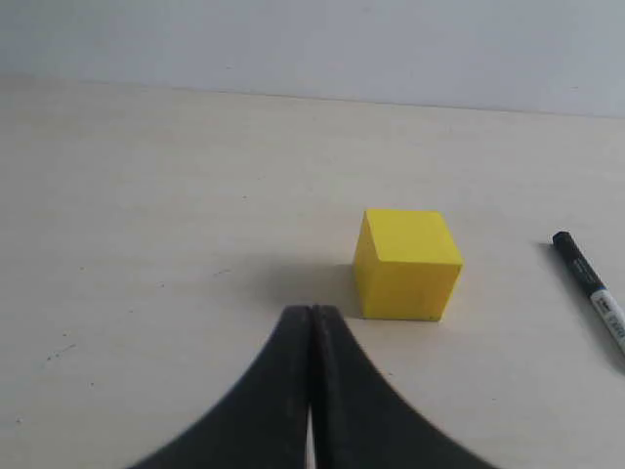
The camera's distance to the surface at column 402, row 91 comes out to 0.686 metres.
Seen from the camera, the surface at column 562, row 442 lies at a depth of 0.304 metres.
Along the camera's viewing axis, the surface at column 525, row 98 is 0.719 metres out.
